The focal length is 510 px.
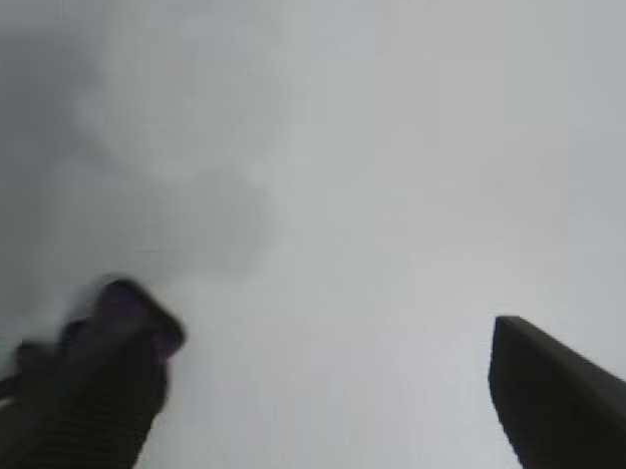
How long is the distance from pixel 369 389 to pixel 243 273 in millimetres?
101

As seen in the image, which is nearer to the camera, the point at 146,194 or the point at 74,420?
the point at 74,420

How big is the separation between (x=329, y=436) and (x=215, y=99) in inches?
8.27

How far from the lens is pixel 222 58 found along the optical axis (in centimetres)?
31.3

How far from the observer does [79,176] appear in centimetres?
30.0

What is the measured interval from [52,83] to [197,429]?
219 mm

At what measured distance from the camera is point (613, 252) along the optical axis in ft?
1.06

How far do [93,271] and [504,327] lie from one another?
244 millimetres

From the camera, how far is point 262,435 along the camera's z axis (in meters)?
0.29

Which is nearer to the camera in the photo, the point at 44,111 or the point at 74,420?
the point at 74,420

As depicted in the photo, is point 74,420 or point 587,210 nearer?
point 74,420

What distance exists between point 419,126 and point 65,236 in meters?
0.22

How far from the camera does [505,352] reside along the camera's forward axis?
11.3cm

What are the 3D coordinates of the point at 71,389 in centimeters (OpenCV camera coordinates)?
(-4.1, 2.6, 8.8)

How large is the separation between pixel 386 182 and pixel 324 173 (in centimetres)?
3.9

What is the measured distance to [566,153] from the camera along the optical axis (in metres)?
0.33

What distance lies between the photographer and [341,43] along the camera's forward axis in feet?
1.05

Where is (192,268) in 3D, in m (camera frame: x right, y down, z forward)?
(-0.069, 0.019, 0.294)

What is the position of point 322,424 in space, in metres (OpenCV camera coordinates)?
(0.005, 0.109, 0.298)

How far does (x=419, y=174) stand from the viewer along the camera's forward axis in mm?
317

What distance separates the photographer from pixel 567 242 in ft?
1.05
